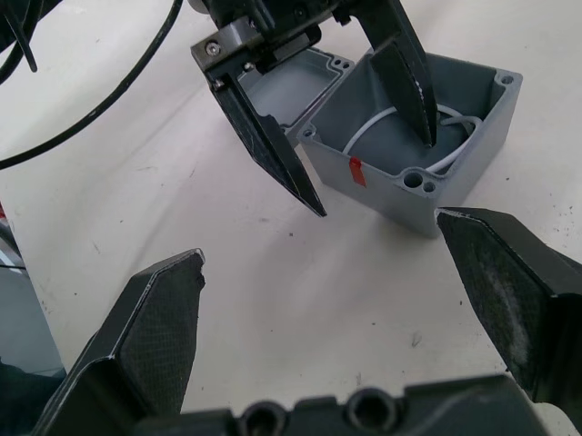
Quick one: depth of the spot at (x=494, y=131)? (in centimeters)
15 cm

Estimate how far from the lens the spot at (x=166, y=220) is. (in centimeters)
21 cm

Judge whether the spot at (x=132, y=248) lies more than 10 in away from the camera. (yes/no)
no

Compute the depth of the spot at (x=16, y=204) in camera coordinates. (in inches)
10 in

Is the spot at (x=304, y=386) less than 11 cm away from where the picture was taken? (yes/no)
no

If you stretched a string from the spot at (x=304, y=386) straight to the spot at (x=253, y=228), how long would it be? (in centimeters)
8 cm

